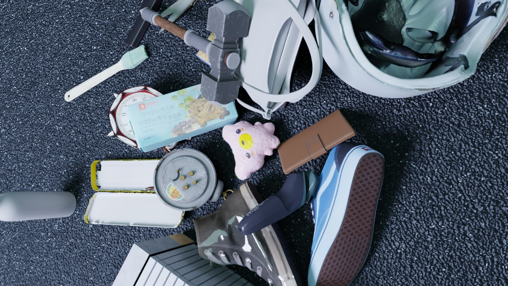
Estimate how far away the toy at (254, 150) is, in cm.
61.3
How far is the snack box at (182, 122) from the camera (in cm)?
62.1
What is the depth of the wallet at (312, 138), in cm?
57.5
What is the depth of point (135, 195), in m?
0.664
